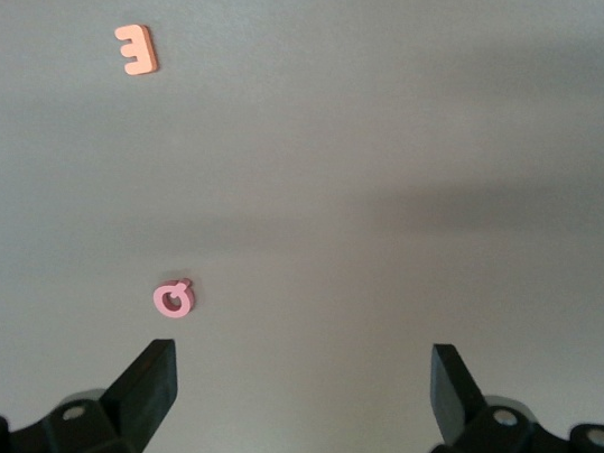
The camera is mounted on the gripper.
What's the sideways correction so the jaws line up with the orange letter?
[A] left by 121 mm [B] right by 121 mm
A
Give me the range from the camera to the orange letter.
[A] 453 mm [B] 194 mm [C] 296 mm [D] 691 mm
C
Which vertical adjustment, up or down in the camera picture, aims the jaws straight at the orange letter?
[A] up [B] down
A
